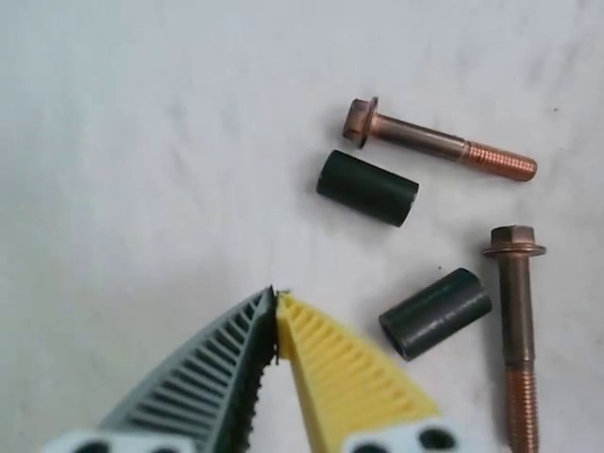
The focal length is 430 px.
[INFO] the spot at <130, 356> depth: 15.4 cm
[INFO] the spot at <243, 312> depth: 11.2 cm
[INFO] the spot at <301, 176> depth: 17.2 cm
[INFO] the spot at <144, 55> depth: 19.6 cm
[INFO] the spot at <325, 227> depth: 16.5 cm
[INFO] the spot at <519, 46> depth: 18.6 cm
